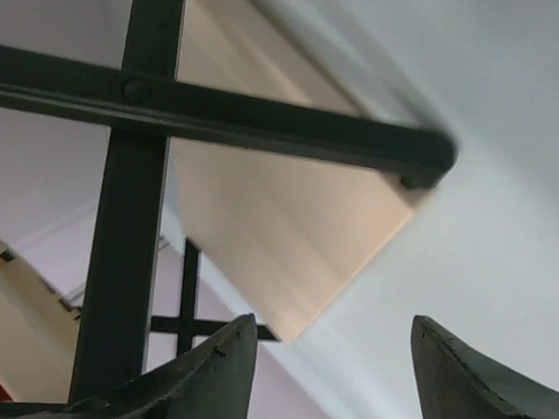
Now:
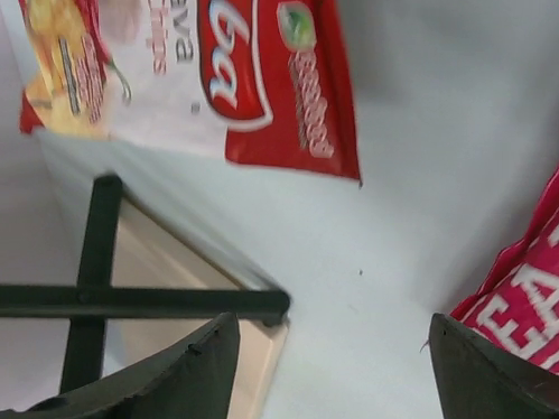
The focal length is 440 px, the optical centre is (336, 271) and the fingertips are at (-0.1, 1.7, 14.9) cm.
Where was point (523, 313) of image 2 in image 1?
out of view
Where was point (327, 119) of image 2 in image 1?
out of view
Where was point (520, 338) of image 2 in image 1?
out of view
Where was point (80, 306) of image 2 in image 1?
[126, 107]
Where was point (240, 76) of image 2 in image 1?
out of view
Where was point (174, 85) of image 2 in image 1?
out of view
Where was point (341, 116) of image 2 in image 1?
out of view
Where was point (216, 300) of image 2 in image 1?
[323, 125]
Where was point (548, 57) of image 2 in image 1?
out of view
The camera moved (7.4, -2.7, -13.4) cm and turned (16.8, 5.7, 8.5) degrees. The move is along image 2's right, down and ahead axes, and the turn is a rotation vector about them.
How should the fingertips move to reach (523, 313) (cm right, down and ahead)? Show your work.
In image 1: out of view, so can't triangulate
Estimated depth ≈ 20.9 cm
Right of the camera = (x - centre x) × depth / focal length = (523 - 336) × 20.9 / 440 = 8.9 cm
Down from the camera = (y - centre y) × depth / focal length = (313 - 271) × 20.9 / 440 = 2.0 cm
Offset = (right, down, depth) - fingertips = (8.9, 2.0, 20.9) - (-0.1, 1.7, 14.9) = (9.0, 0.3, 6.0) cm
Between the fingers? no
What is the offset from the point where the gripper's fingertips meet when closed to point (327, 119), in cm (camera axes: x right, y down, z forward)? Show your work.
In image 1: out of view, so can't triangulate
Estimated depth ≈ 19.1 cm
Right of the camera = (x - centre x) × depth / focal length = (327 - 336) × 19.1 / 440 = -0.4 cm
Down from the camera = (y - centre y) × depth / focal length = (119 - 271) × 19.1 / 440 = -6.6 cm
Offset = (right, down, depth) - fingertips = (-0.4, -6.6, 19.1) - (-0.1, 1.7, 14.9) = (-0.3, -8.3, 4.2) cm
Between the fingers? no
